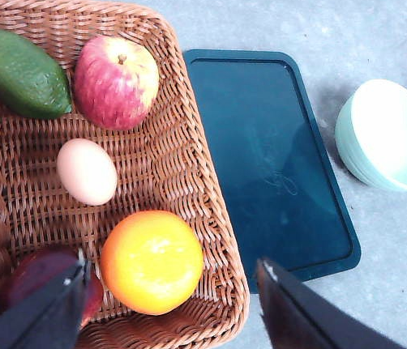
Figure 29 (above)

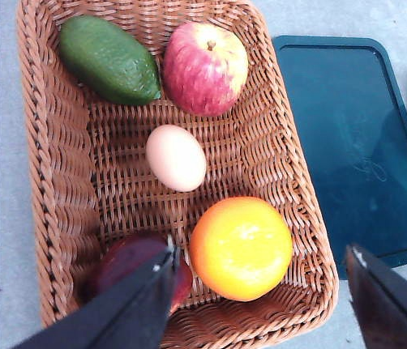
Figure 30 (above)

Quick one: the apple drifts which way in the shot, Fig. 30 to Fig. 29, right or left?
left
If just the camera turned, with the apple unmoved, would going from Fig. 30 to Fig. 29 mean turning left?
no
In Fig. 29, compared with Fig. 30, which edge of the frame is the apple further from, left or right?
right
